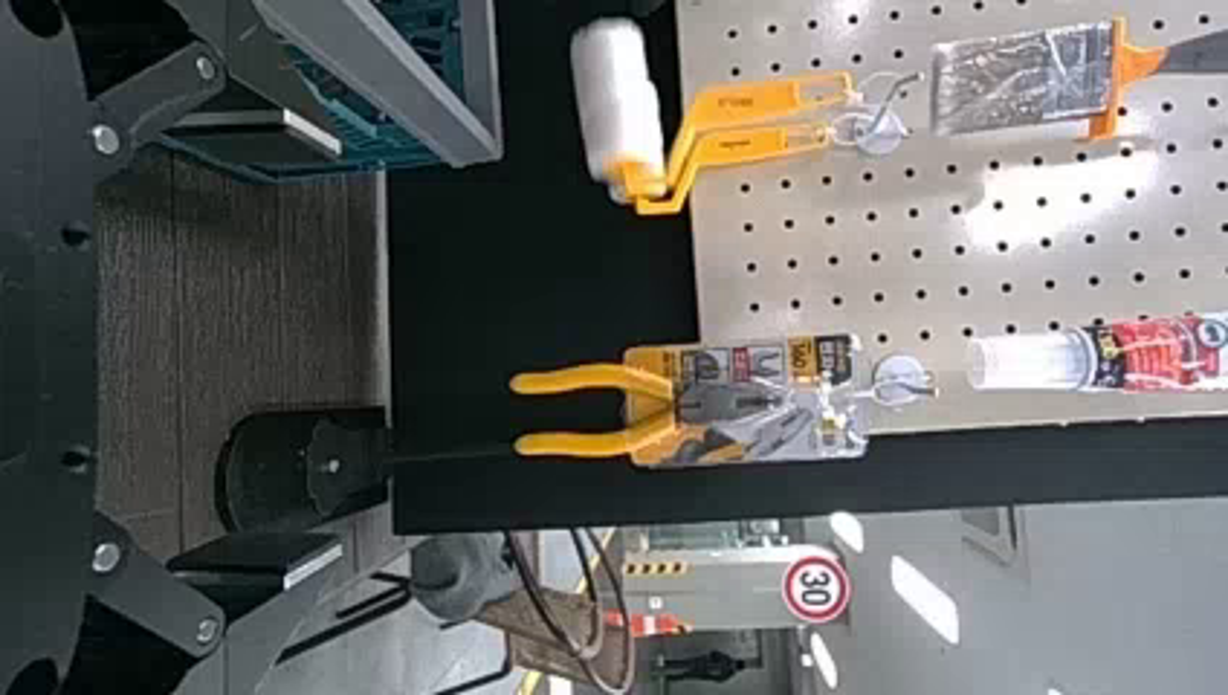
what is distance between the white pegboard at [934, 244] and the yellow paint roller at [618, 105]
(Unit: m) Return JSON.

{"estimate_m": 0.246}

